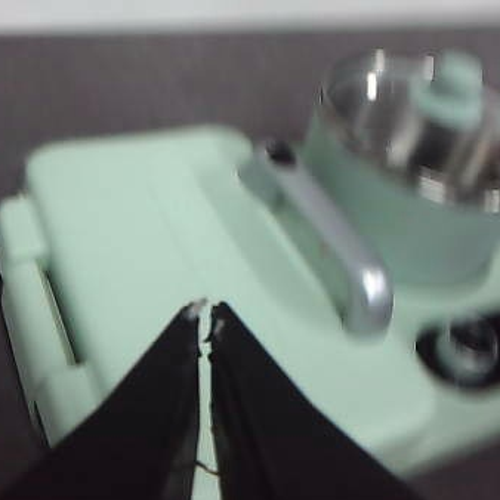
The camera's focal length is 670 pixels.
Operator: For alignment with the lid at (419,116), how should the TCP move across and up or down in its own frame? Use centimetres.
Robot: Right: 13.9 cm / down: 5.3 cm.
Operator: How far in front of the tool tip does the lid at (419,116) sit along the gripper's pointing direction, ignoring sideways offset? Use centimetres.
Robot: 31.8 cm.
